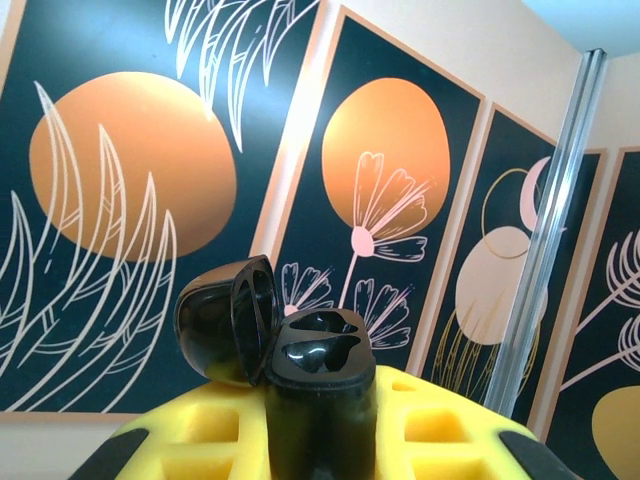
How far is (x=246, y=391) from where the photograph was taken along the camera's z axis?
0.075 metres

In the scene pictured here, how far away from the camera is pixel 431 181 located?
0.695 m

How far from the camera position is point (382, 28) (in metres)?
0.609

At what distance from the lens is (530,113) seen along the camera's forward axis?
0.798 meters

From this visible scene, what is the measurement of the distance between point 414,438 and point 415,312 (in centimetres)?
67.5

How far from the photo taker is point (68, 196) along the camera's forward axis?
1.461 ft

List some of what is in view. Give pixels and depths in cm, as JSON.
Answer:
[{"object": "lid", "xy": [225, 318], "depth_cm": 7.0}, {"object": "black case", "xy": [318, 395], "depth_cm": 6.2}]

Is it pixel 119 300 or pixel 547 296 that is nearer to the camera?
pixel 119 300

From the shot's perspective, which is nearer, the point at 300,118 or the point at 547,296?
the point at 300,118

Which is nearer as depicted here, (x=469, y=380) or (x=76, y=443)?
(x=76, y=443)

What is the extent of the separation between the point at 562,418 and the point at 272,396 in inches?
34.95

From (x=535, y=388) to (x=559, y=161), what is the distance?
480 millimetres

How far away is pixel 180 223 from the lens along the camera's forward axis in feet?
1.664

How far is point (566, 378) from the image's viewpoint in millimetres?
760

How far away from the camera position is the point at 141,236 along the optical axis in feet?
1.599

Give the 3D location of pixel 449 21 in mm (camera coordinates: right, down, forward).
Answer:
(225, -378, 672)

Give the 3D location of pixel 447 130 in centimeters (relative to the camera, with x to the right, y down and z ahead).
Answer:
(22.9, -19.8, 69.8)
